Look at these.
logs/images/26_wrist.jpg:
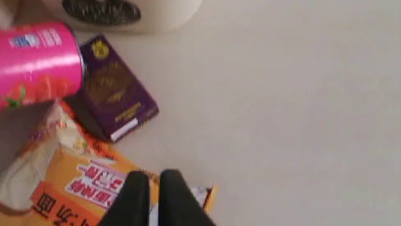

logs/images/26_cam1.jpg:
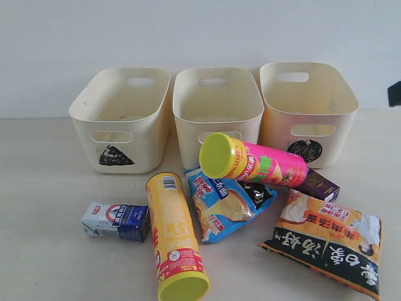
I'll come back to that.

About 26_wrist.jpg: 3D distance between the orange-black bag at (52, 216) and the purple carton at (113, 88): 11.2 cm.
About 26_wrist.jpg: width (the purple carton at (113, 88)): 5.0 cm.
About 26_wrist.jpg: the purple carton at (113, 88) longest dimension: 8.7 cm.
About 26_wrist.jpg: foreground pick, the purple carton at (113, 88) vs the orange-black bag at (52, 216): The orange-black bag.
